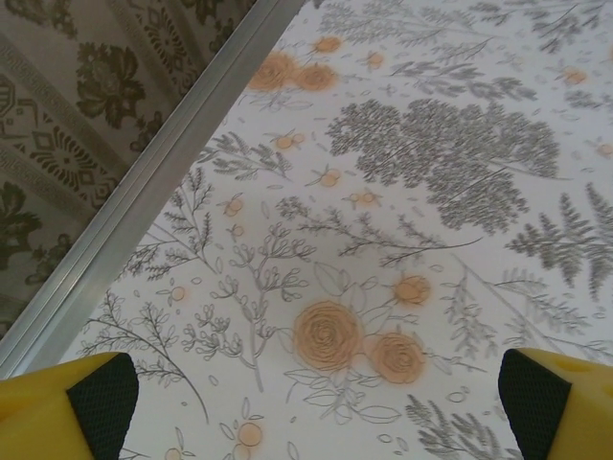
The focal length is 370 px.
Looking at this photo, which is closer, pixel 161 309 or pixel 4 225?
pixel 161 309

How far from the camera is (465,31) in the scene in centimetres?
30.6

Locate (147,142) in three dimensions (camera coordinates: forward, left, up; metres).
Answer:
(0.353, 0.154, 0.084)

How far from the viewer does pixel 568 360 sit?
0.266 feet

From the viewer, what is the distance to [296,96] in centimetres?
29.8

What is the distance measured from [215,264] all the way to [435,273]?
13.8cm

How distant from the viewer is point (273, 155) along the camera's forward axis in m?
0.28

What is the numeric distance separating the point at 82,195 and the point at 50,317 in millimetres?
103

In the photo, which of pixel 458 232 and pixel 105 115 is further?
pixel 105 115

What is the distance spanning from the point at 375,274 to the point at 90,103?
25.5cm

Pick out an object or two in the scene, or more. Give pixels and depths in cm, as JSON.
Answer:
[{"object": "aluminium frame rail", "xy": [144, 187], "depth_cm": 27.7}]

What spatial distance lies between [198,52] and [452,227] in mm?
304

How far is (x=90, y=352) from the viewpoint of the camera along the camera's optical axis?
0.749 feet

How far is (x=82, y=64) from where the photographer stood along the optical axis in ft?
0.90

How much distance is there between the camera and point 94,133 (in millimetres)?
301

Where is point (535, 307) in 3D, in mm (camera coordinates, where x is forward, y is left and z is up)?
(206, -126, -43)

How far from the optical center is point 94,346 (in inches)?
9.03

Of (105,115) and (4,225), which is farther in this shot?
(105,115)
